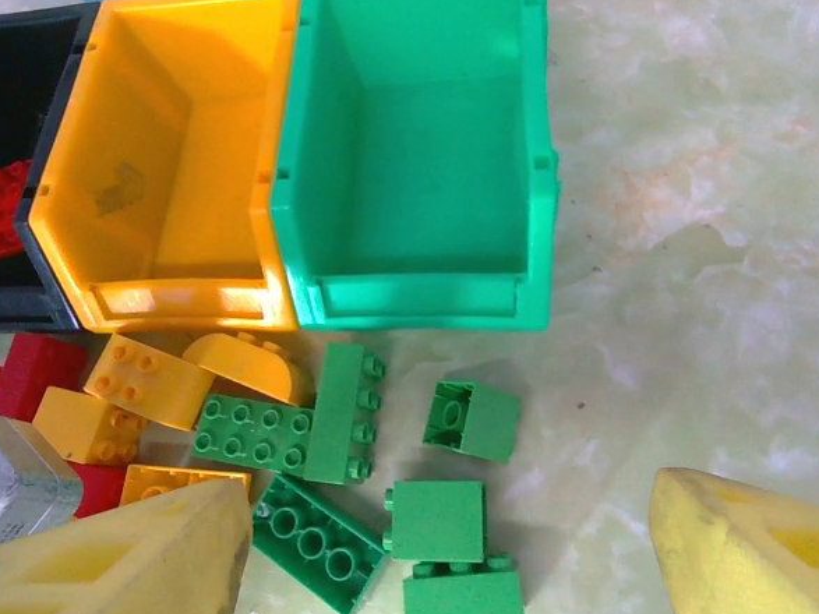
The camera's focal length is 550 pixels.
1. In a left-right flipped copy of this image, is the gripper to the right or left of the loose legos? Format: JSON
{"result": "left"}
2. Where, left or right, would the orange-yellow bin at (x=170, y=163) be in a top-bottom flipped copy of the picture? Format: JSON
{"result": "left"}
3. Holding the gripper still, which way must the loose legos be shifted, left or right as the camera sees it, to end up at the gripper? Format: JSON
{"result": "right"}
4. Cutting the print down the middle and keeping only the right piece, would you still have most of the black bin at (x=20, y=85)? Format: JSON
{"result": "no"}
